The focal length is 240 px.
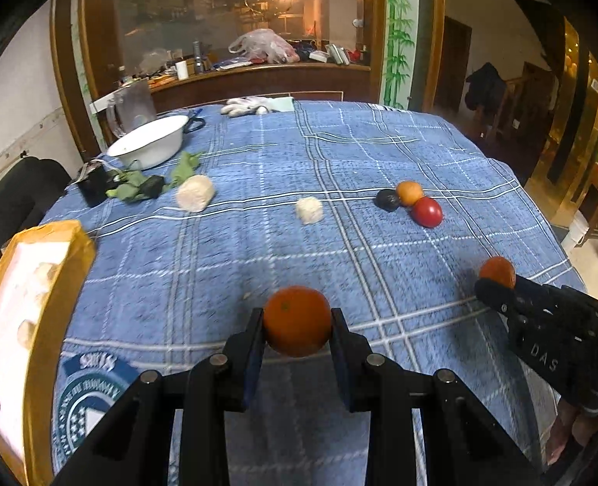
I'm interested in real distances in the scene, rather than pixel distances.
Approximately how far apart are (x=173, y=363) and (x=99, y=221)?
0.730 feet

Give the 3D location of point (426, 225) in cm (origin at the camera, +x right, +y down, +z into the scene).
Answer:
(11.9, -1.7, 20.0)

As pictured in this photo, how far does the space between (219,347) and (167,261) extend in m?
0.091

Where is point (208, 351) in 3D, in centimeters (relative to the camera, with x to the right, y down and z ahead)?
(-5.7, 6.8, 13.2)

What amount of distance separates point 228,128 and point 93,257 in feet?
0.995

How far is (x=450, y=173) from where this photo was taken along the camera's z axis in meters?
0.281

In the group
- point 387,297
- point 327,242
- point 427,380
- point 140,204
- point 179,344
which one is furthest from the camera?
point 140,204

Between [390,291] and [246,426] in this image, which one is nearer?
[246,426]

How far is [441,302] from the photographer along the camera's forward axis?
15.2cm

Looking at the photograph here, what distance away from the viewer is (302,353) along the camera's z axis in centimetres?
9.4

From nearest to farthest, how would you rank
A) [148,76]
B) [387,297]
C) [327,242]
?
[387,297] < [327,242] < [148,76]

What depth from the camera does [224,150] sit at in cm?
31.2

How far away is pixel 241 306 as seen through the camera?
0.154 meters

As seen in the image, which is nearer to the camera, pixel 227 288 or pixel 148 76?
pixel 227 288

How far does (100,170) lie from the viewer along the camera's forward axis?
0.768 ft

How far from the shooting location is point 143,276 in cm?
16.9

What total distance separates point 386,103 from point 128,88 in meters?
0.932

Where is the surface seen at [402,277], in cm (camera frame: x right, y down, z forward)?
(7.9, 2.6, 16.9)

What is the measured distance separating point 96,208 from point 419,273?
15.27 inches

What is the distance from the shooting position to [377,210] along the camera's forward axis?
0.222m

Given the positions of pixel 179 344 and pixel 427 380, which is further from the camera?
pixel 179 344

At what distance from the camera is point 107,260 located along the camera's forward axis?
7.10 inches

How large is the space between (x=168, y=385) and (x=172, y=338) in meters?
0.086
